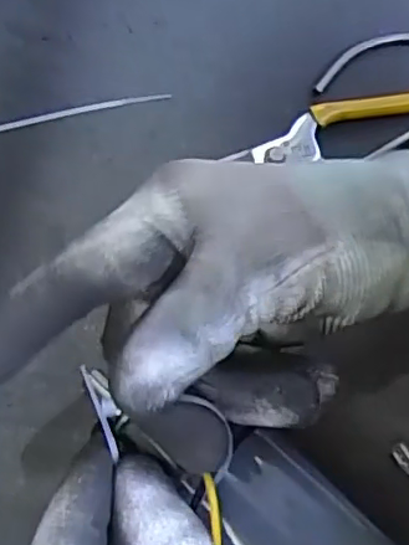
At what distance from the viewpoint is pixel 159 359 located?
21.4 cm

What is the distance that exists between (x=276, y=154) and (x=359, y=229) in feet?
0.468

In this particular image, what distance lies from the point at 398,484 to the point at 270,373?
125mm

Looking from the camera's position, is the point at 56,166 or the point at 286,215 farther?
the point at 56,166

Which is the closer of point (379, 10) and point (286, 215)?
point (286, 215)

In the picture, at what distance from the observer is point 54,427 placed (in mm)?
325

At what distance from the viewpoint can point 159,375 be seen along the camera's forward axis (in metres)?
0.213

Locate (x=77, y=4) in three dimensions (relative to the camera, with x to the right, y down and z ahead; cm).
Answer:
(-7.3, -15.5, 40.3)

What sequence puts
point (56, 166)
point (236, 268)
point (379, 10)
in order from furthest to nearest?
point (379, 10) > point (56, 166) > point (236, 268)

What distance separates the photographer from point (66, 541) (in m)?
0.197

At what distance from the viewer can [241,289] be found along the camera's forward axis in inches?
8.42

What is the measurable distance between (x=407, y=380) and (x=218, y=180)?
0.524 ft

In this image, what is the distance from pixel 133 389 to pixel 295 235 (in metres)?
0.067

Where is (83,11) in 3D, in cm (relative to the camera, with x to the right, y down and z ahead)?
(-7.0, -15.1, 40.2)

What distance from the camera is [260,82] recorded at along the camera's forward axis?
0.390 m

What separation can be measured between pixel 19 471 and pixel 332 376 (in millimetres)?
160

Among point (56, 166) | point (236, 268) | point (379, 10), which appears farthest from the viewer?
point (379, 10)

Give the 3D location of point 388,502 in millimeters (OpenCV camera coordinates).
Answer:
(80, 100, 313)

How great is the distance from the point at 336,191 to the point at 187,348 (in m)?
0.069

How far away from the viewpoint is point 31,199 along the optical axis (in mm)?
359

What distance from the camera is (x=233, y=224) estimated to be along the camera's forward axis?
0.219 metres

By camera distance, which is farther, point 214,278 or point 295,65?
point 295,65

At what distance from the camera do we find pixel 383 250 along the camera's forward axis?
0.229m
